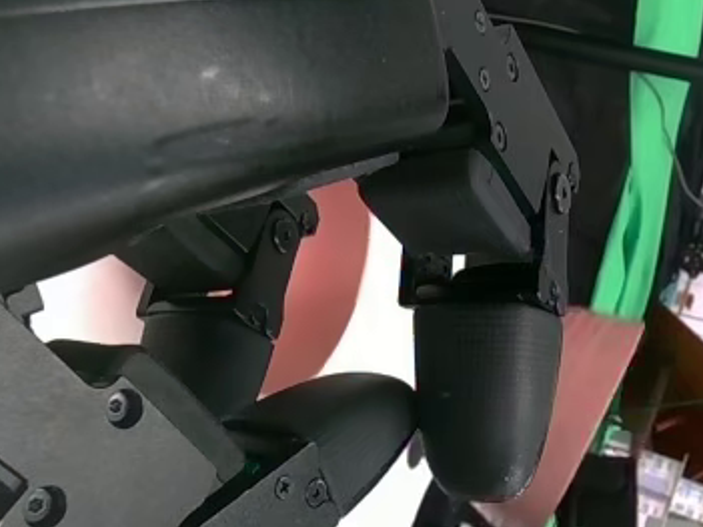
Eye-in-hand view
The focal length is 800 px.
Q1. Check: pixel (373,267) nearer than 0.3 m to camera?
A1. nope

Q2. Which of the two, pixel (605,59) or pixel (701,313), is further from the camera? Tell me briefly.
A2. Probably pixel (701,313).

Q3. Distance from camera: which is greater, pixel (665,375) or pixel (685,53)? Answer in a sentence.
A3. Pixel (665,375) is the more distant one.

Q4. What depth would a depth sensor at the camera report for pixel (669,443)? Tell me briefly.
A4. Estimated at 1.150 m.

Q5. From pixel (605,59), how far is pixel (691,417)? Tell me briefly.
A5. Around 0.606 m, point to point.

